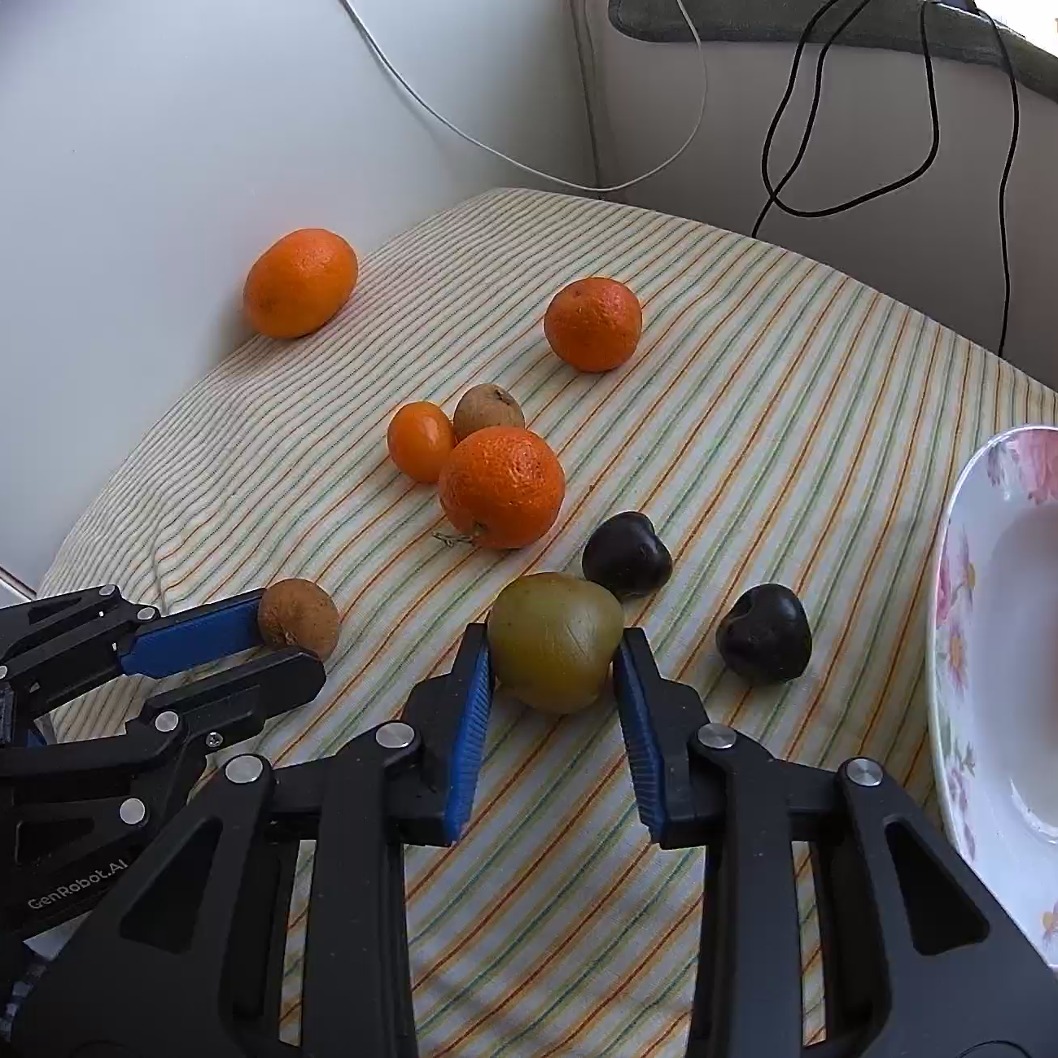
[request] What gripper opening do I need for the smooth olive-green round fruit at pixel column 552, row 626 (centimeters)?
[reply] 2.9 cm.
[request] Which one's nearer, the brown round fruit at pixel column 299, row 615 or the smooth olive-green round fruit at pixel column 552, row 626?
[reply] The smooth olive-green round fruit.
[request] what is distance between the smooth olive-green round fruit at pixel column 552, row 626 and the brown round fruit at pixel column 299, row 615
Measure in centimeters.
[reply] 7.5 cm.
